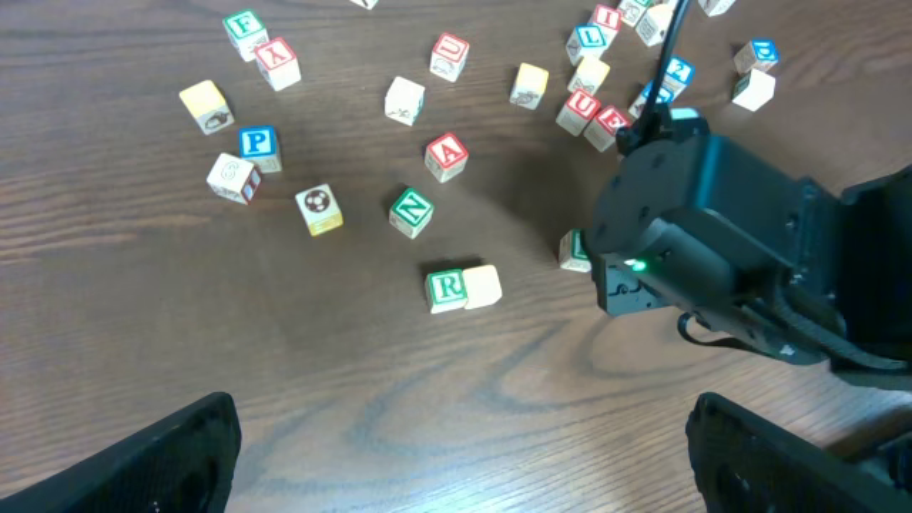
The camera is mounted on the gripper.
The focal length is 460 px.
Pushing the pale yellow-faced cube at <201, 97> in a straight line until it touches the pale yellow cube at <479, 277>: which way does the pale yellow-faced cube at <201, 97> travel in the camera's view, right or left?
right
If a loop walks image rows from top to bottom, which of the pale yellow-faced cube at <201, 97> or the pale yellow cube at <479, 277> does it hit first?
the pale yellow-faced cube
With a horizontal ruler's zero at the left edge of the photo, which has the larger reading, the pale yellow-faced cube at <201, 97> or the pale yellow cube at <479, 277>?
the pale yellow cube
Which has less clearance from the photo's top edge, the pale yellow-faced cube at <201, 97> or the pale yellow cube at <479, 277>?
the pale yellow-faced cube
